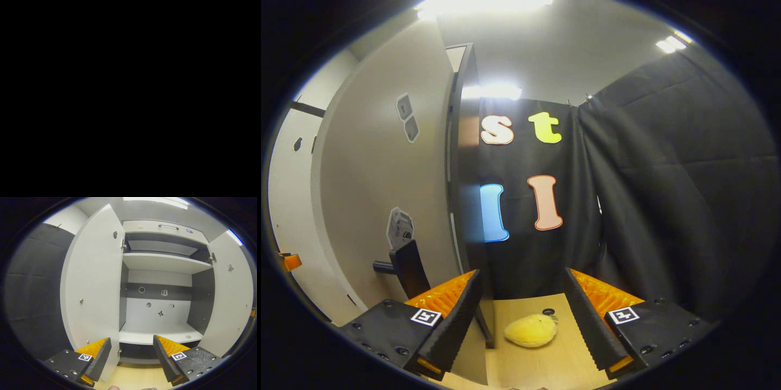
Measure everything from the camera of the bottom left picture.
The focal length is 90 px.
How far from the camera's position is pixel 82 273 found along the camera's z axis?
0.481 feet

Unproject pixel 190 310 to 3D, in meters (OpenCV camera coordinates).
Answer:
(0.485, 0.146, 0.532)

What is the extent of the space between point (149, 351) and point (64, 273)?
2.232 feet

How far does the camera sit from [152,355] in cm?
42.4

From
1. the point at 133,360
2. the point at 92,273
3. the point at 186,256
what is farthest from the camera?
the point at 186,256

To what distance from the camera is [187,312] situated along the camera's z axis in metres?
0.536

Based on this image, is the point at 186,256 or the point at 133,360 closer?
the point at 133,360

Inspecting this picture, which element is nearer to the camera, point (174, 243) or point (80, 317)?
point (80, 317)

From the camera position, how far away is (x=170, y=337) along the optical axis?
41.6 cm

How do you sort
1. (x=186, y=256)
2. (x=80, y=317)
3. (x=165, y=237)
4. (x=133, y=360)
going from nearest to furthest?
(x=80, y=317)
(x=165, y=237)
(x=133, y=360)
(x=186, y=256)

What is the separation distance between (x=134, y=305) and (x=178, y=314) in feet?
1.146

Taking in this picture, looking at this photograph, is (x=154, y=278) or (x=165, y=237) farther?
(x=154, y=278)

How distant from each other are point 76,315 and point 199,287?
67.6 centimetres

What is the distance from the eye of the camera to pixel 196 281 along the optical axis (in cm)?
47.4

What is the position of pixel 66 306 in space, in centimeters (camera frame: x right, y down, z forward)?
(-10.2, 2.3, 11.2)

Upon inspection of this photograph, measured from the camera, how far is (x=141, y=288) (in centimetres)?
58.7

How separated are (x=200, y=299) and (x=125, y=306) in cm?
53.5

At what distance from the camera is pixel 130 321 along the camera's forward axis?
2.034 feet

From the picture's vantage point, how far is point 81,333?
0.140 m

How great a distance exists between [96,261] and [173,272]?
1.752 feet

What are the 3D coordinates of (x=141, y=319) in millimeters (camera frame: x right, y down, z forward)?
(96, 214, 602)

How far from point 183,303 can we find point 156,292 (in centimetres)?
23.7

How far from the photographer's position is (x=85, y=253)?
0.461 feet
